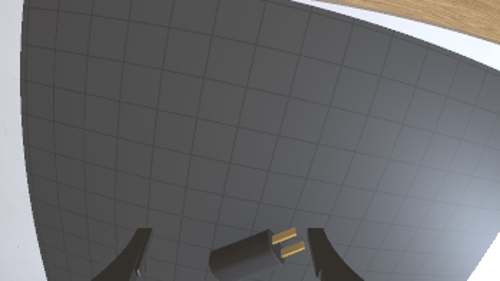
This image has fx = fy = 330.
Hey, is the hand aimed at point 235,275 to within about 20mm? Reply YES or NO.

NO.

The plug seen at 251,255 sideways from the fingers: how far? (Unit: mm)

Right 11mm.

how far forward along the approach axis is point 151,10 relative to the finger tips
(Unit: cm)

Approximately 4.5cm.

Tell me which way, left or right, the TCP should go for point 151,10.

Left.

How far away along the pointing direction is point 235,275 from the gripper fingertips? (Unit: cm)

Approximately 1.9cm.

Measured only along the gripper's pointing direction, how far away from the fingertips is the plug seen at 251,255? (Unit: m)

Approximately 0.020m.

